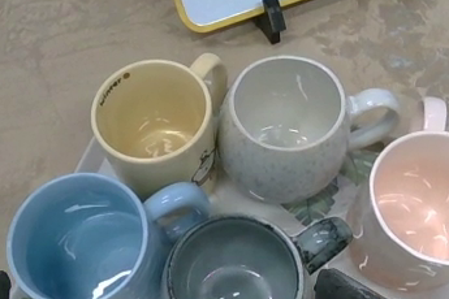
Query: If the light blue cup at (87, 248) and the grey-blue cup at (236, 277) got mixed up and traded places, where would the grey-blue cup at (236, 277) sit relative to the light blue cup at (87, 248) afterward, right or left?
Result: left
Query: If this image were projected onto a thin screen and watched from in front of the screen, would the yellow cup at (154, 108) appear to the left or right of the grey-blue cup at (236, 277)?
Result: left
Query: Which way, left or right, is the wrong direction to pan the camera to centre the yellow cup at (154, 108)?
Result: right
